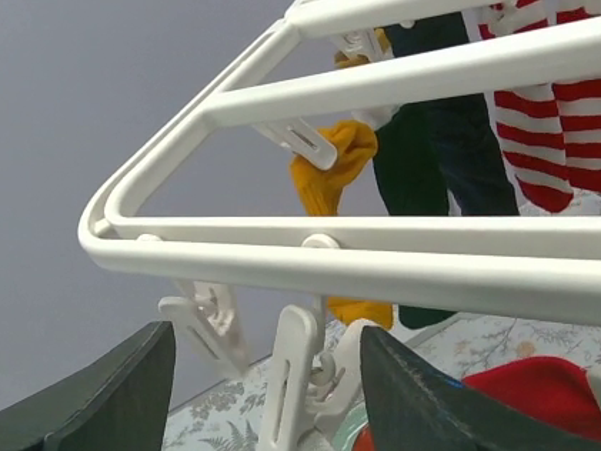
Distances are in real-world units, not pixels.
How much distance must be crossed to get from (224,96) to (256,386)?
534 mm

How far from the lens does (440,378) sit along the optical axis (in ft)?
0.34

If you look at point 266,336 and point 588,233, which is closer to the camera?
point 588,233

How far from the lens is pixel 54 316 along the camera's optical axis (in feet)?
2.10

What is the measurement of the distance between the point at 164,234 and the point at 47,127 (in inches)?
16.39

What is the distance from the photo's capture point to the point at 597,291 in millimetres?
108

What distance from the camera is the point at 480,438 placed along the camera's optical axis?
0.07 metres

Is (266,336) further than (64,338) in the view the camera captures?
Yes

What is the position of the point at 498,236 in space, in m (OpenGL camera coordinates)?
(0.044, -0.003, -0.128)

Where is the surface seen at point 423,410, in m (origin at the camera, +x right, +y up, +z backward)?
(0.020, -0.030, -0.089)

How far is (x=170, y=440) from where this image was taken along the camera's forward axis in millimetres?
701

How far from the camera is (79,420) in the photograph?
0.257 ft

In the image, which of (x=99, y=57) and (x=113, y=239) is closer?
(x=113, y=239)

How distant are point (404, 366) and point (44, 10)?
518 millimetres

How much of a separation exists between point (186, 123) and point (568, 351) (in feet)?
1.65

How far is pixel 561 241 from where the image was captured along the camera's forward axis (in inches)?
4.78

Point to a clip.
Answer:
(290,390)

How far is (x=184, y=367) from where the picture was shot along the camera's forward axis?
0.73 m
